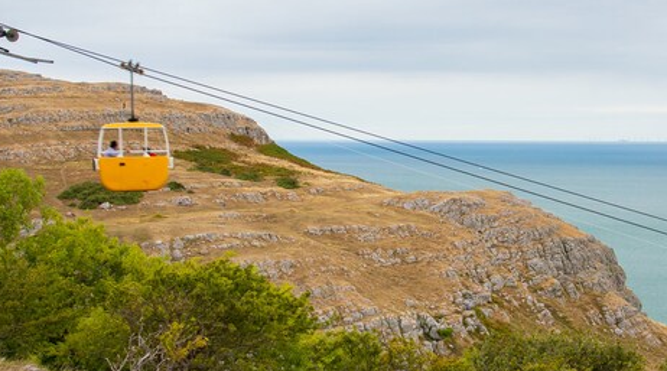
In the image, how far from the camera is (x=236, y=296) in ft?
104

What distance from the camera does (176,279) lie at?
104 feet

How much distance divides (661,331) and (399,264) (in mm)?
27874

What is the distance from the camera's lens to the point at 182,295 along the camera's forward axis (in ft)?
100

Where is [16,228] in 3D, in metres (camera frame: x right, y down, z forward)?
(-18.03, 2.55, 44.18)

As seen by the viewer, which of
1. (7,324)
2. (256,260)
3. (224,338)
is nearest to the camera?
(7,324)

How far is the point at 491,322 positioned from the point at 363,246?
1430cm

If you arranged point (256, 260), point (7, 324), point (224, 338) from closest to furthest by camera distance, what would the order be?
point (7, 324), point (224, 338), point (256, 260)

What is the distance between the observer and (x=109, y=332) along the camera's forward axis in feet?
110

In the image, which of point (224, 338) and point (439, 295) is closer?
point (224, 338)

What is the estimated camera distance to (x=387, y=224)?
7905cm

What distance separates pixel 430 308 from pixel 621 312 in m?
23.1

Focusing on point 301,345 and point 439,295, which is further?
point 439,295

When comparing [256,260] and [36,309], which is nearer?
[36,309]

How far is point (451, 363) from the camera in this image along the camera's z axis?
30998mm

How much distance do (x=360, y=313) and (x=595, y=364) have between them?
31952 millimetres

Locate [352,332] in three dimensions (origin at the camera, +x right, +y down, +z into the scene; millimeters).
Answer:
(1024, 7274, 36709)

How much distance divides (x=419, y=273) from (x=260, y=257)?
16615mm

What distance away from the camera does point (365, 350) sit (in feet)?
113

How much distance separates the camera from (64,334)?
1530 inches

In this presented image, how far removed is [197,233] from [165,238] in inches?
112

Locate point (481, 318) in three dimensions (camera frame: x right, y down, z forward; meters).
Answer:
(13.71, 12.30, 68.04)

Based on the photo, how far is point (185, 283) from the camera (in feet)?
104
